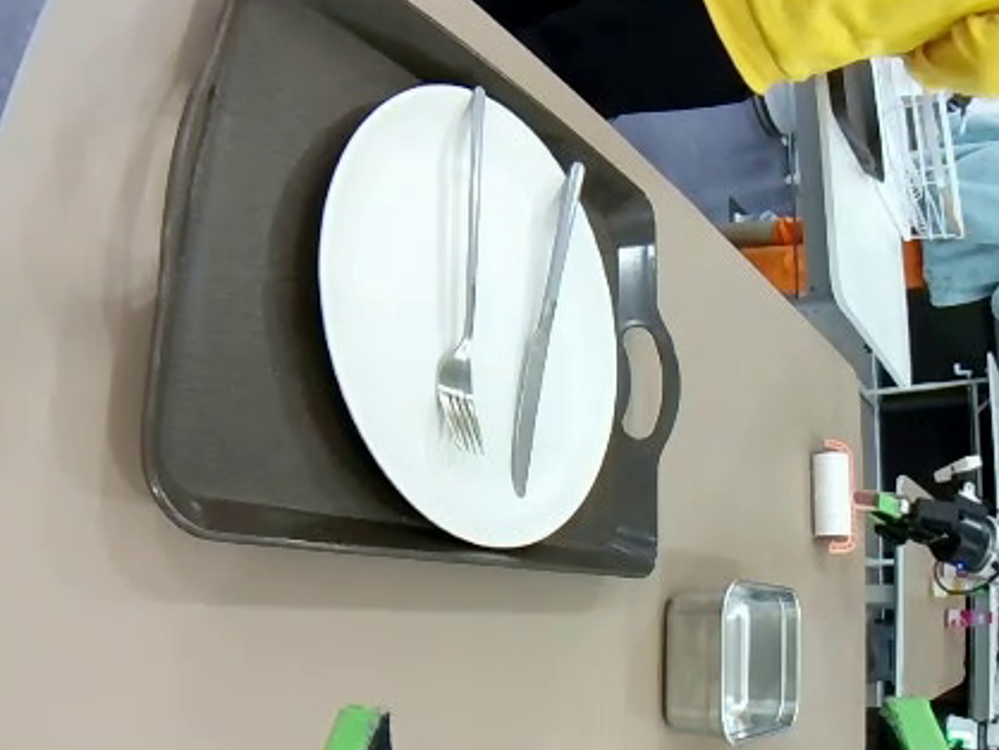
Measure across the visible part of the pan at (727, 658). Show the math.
Real span ≈ 12.2 cm
Edges: (731, 583), (731, 744)
Span in the image = 744 - 583 = 161 px
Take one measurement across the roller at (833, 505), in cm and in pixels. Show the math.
Real span ≈ 14.4 cm
Edges: (831, 440), (836, 552)
Span in the image = √((836 - 831)² + (552 - 440)²) = 112 px
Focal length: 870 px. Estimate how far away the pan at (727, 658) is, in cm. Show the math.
Distance from the camera = focal length × real span / span in the image = 870 × 12.2 / 161 = 65.9 cm
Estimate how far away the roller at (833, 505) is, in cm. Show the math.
Distance from the camera = focal length × real span / span in the image = 870 × 14.4 / 112 = 111.9 cm
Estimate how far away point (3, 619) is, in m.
0.241
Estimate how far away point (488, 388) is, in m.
0.472
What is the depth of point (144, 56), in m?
0.292
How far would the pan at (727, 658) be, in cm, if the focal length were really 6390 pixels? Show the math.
Distance from the camera = focal length × real span / span in the image = 6390 × 12.2 / 161 = 484.2 cm
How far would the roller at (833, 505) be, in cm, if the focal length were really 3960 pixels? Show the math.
Distance from the camera = focal length × real span / span in the image = 3960 × 14.4 / 112 = 509.1 cm
